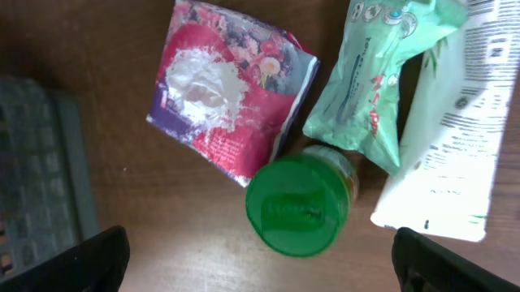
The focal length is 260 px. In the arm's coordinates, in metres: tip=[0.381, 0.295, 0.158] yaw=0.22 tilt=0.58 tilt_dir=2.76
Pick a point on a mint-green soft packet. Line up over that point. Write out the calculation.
Mint-green soft packet: at (394, 27)
Where the gripper would land: (316, 191)
Error right in the picture ≈ 0.037 m
Error up in the picture ≈ 0.099 m
Picture right, in the arm's axes = (cos(yaw), sin(yaw)) = (cos(0.22), sin(0.22)) = (0.976, 0.218)
Picture up, in the arm's axes = (-sin(yaw), cos(yaw)) = (-0.218, 0.976)
Move = error right * picture right + error up * picture up = 0.037 * (0.976, 0.218) + 0.099 * (-0.218, 0.976) = (0.015, 0.105) m
Target = tip + move = (0.381, 0.295) + (0.015, 0.105) = (0.396, 0.400) m
Length of the move = sqrt(0.015^2 + 0.105^2) = 0.106 m
Lined up before moving (within 0.02 m)? 0.106 >= 0.02, so no
